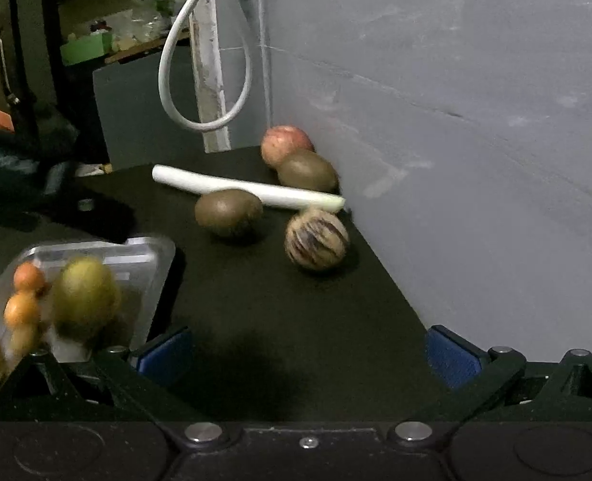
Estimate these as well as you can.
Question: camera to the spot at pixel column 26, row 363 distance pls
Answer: The estimated depth of the spot at pixel column 26, row 363 from the camera is 7 centimeters.

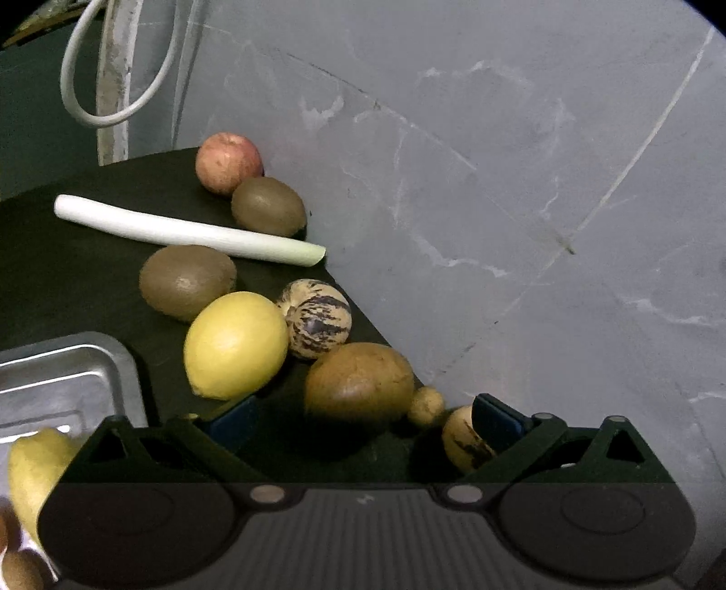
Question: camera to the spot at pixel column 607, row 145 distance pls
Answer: The estimated depth of the spot at pixel column 607, row 145 from the camera is 11 centimeters.

